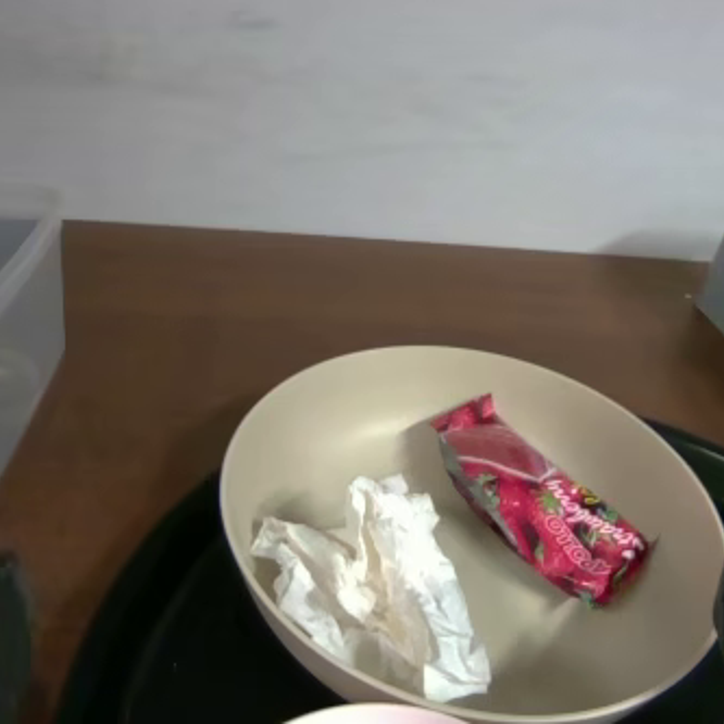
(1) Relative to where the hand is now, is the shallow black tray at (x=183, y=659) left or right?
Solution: Left.
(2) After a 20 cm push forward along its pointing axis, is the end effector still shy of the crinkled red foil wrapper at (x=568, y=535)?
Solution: No.
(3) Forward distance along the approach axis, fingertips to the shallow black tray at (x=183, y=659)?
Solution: Something like 108 mm.
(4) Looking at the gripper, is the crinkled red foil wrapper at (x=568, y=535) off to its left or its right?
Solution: Right, no doubt.
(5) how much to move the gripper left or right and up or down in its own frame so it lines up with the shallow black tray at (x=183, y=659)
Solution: Shift 72 mm left and 148 mm down.
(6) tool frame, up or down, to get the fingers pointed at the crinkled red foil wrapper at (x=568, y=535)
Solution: You'd move down.
